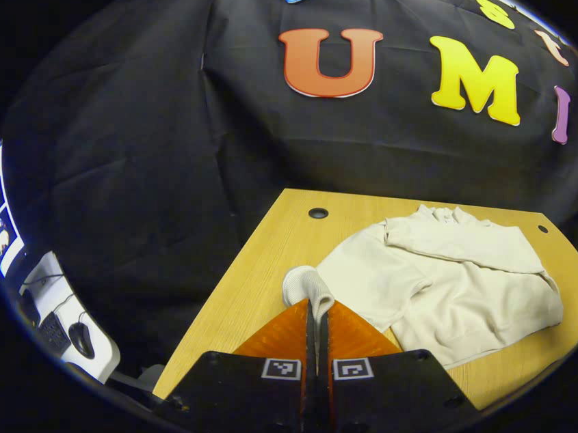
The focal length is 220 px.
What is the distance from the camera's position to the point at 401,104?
1.541ft

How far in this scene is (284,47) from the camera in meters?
0.470

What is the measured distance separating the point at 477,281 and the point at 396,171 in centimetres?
43.2

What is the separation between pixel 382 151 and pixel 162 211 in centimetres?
68.9

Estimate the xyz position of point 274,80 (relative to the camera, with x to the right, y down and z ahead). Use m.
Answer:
(-0.059, -0.456, 0.531)

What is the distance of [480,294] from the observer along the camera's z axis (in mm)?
241

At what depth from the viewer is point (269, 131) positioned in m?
0.624

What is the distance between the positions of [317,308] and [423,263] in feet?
1.037

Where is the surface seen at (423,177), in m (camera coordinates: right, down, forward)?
(0.405, -0.134, 0.566)

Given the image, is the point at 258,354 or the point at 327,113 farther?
the point at 327,113

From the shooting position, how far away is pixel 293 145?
0.634 metres

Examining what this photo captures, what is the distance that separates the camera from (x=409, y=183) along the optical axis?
59.3 centimetres

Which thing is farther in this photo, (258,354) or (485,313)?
(485,313)

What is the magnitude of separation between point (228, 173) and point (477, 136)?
2.697ft

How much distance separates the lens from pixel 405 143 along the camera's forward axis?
52.8cm

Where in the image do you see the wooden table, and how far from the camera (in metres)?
[254,281], 0.362 metres

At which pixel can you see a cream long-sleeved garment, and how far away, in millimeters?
(452, 281), 289 millimeters

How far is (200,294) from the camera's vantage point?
30.29 inches

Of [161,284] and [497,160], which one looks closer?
[497,160]
